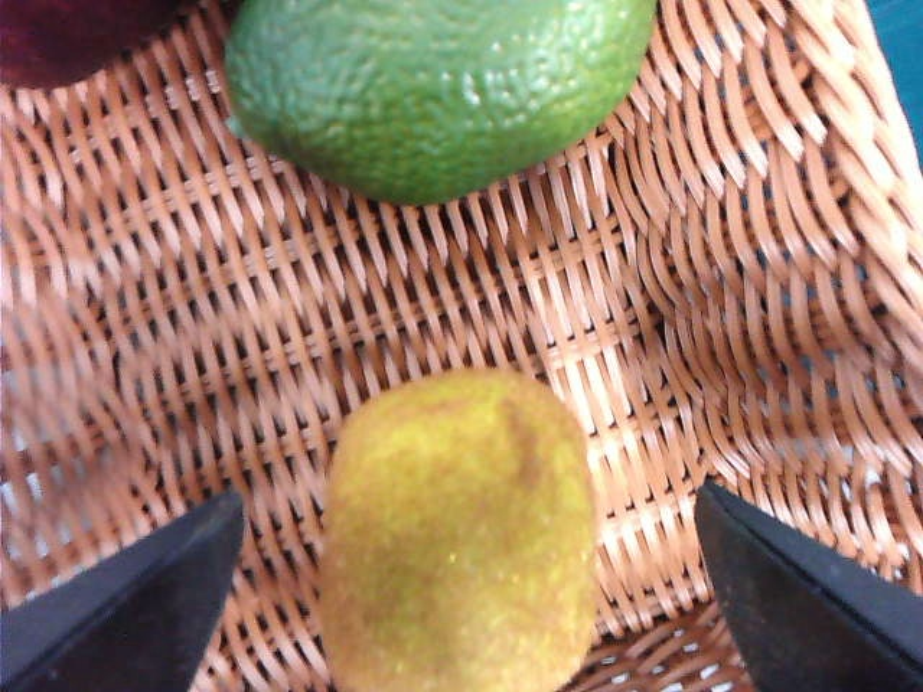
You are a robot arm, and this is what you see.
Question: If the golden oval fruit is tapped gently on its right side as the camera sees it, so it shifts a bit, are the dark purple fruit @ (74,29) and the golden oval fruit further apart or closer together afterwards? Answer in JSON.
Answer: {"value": "closer together"}

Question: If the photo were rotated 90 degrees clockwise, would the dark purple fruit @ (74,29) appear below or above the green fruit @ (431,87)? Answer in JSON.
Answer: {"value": "above"}

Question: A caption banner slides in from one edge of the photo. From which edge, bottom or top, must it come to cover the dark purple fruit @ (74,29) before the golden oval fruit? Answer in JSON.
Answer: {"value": "top"}

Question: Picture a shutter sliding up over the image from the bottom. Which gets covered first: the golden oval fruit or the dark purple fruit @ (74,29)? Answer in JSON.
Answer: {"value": "the golden oval fruit"}

